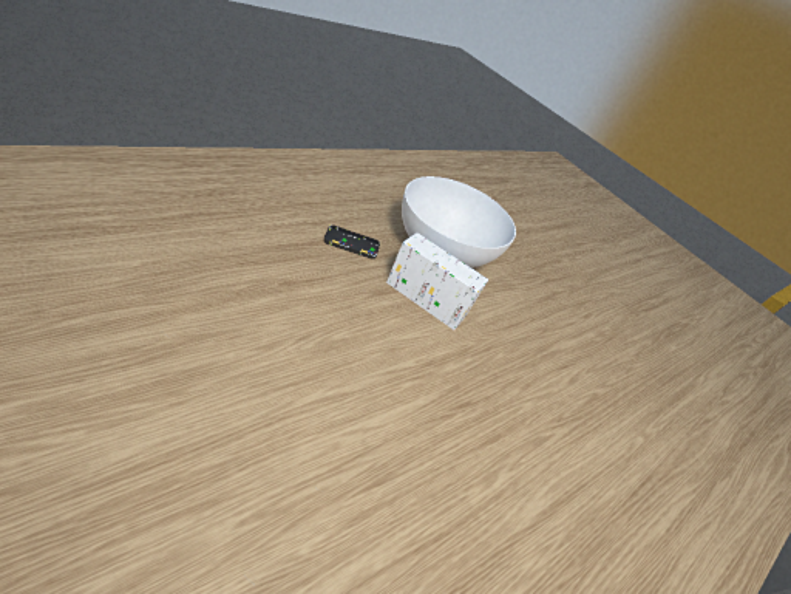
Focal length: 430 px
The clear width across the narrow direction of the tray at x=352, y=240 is 0.05 m.
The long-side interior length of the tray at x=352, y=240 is 0.11 m.
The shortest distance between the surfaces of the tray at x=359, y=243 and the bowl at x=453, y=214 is 0.06 m.
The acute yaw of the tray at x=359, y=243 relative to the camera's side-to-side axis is 7°.
